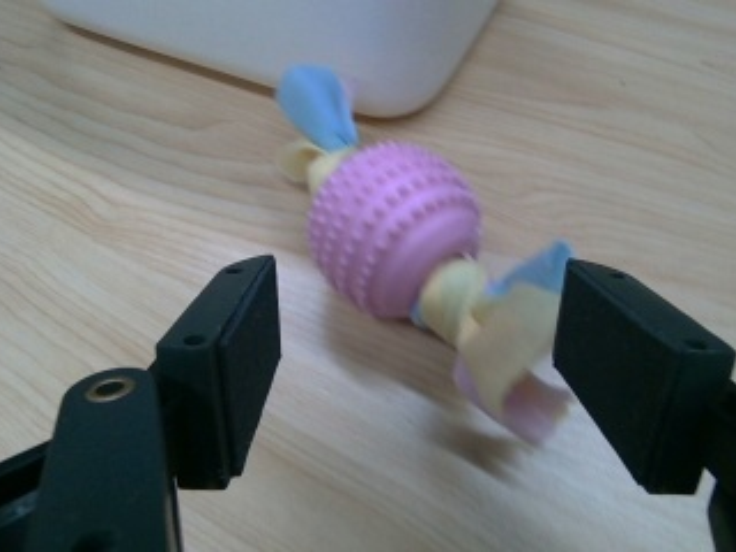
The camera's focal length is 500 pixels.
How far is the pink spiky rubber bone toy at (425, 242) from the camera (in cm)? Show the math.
Real size ≈ 4.9 cm
Edges: (371, 311), (470, 187)
Size in the image = √((470 − 371)² + (311 − 187)²) = 159 px
Distance from the camera = focal length × real size / size in the image = 500 × 4.9 / 159 = 15.4 cm
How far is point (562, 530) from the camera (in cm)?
14.7
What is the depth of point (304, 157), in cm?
19.2
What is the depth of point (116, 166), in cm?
22.7
